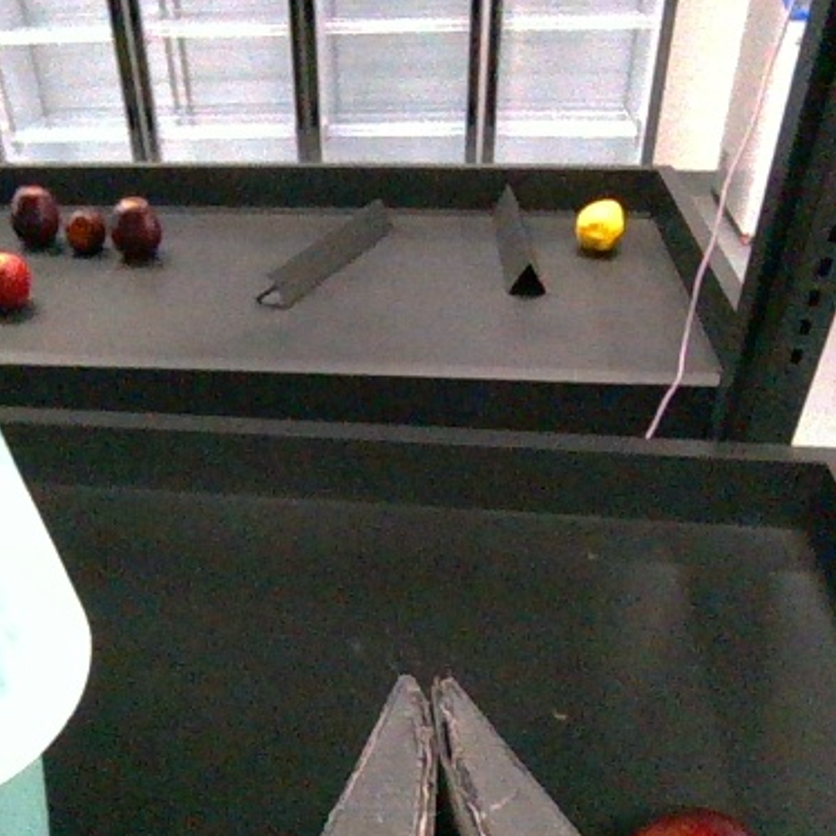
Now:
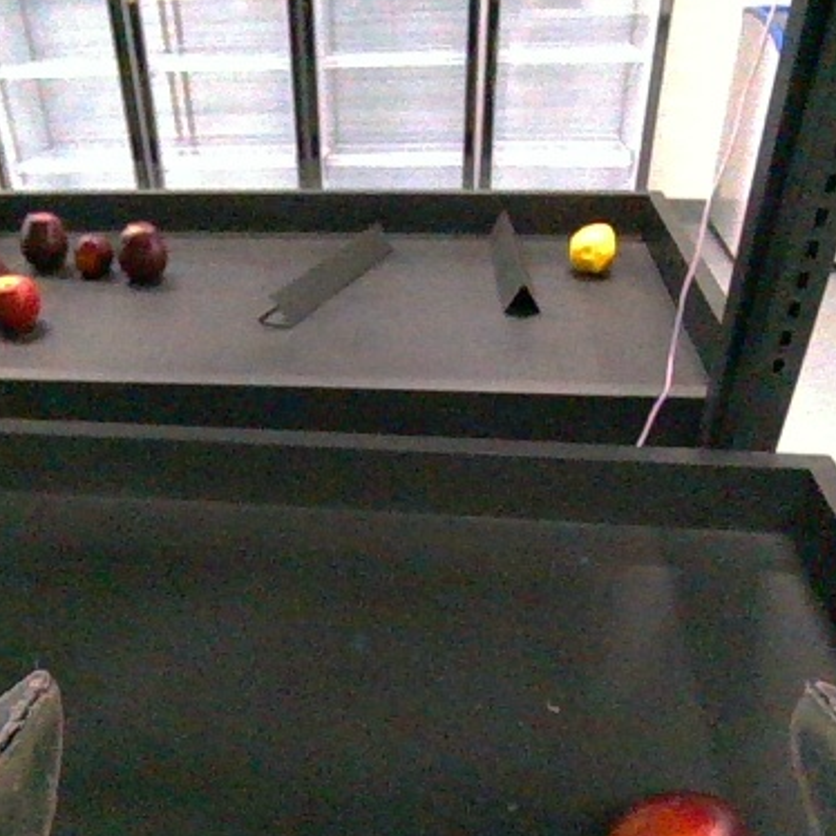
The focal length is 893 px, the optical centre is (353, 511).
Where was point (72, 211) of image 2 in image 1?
[65, 184]
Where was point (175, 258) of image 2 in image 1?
[170, 234]
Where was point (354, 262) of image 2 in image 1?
[354, 239]
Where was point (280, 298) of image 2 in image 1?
[278, 276]
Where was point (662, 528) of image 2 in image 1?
[672, 523]
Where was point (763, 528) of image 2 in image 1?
[777, 524]
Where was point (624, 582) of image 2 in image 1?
[633, 580]
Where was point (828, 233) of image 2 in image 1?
out of view
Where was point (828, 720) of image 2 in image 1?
on the gripper
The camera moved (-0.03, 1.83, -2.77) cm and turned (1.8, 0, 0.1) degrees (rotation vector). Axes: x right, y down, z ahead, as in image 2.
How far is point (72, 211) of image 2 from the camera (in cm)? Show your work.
Same point in image 1: (65, 184)
Lens distortion: small
Corrected for the turn = (65, 184) rotated by (-1.8, 0, -0.1) degrees = (68, 216)
Disparity in y = 216 − 211 = 5 px, too small to triangulate
Depth ≈ 154.6 cm
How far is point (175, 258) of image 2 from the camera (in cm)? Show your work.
Same point in image 1: (170, 234)
Lens distortion: small
Corrected for the turn = (170, 234) rotated by (-1.8, 0, -0.1) degrees = (171, 265)
Disparity in y = 265 − 258 = 7 px, too small to triangulate
Depth ≈ 143.7 cm
